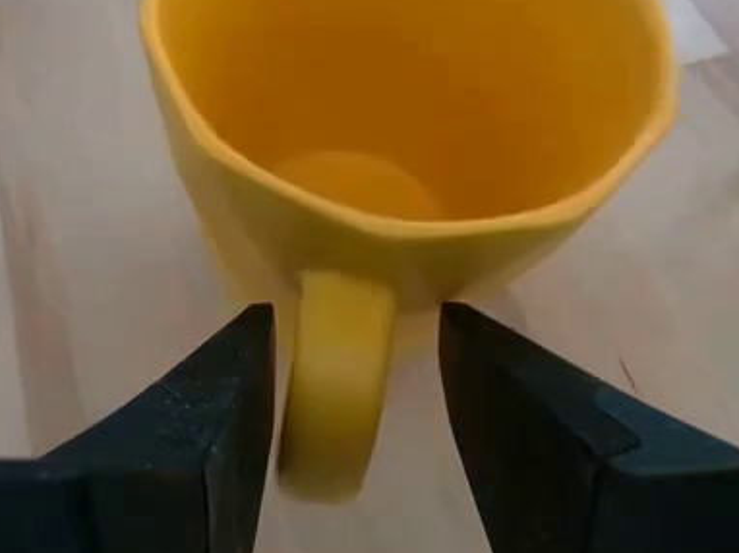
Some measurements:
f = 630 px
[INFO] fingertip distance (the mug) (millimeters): 77
